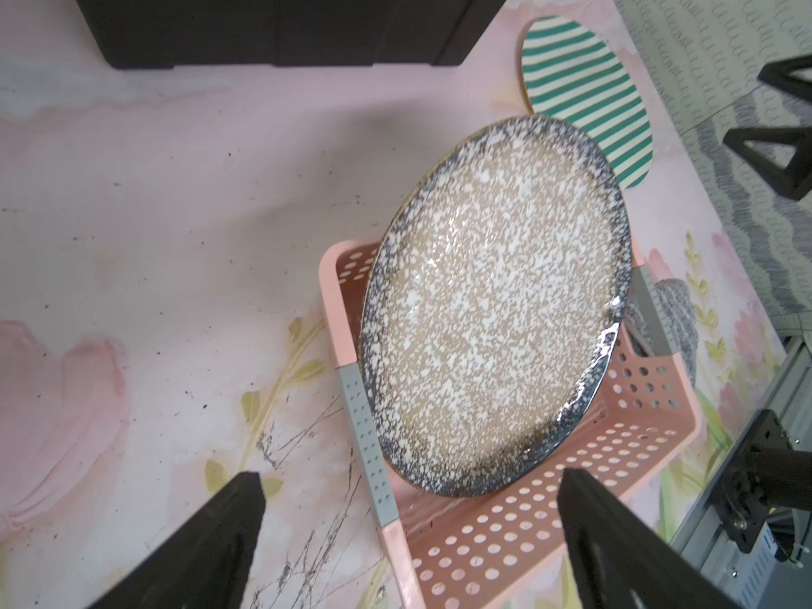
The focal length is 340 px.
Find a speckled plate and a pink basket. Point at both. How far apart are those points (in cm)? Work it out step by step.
Speckled plate: at (497, 297), depth ≈ 25.6 cm
Pink basket: at (466, 548), depth ≈ 23.2 cm
Offset in the image plane ≈ 16.2 cm
Depth offset = 25.6 − 23.2 = 2.4 cm
Distance = √(offset in the image plane² + depth offset²) = √(16.2² + 2.4²) = 16.4 cm
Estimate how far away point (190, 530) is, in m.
0.07
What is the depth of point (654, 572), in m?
0.06
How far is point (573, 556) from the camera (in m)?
0.09
